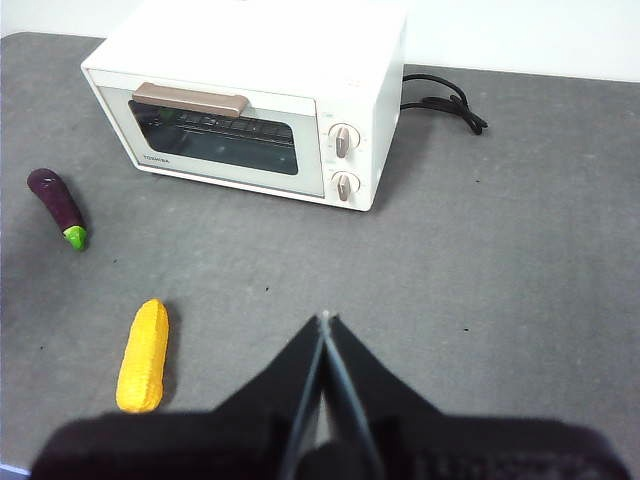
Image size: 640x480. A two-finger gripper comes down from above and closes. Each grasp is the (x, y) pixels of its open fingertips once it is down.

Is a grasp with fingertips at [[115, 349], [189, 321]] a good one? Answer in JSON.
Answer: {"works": true}

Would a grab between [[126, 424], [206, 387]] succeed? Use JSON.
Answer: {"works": false, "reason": "slips"}

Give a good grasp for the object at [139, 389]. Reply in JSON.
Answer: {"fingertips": [[120, 355], [180, 358]]}

